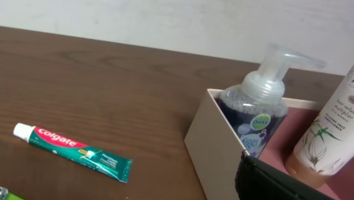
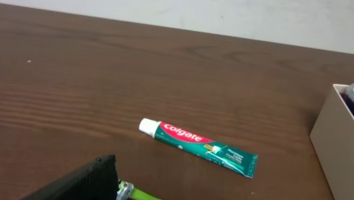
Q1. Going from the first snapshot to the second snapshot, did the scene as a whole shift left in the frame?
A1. no

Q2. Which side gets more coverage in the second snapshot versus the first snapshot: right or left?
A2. left

